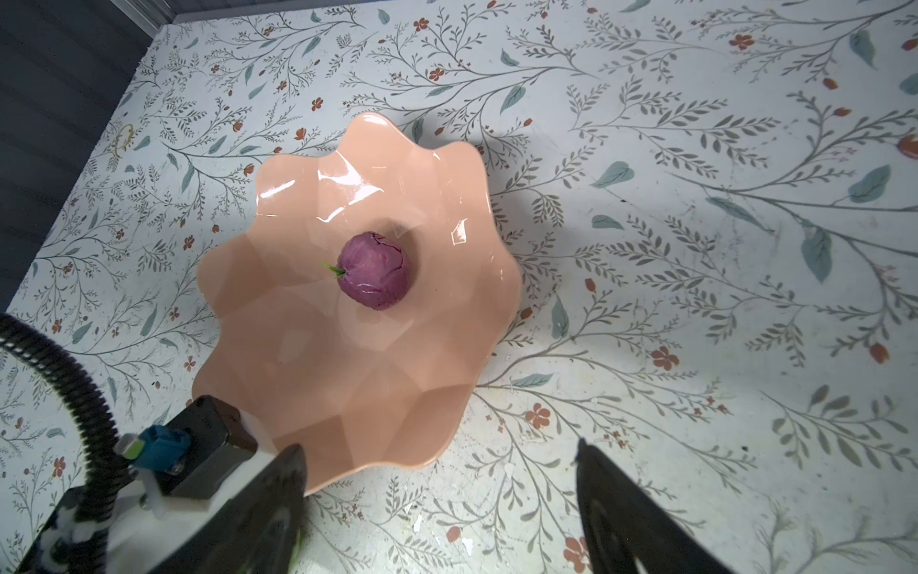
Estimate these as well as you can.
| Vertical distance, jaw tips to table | 15 cm |
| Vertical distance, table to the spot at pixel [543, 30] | 0 cm |
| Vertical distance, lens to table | 25 cm |
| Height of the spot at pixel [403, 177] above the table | 4 cm |
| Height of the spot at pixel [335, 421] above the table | 3 cm |
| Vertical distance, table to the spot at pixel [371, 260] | 6 cm |
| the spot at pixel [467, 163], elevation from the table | 6 cm |
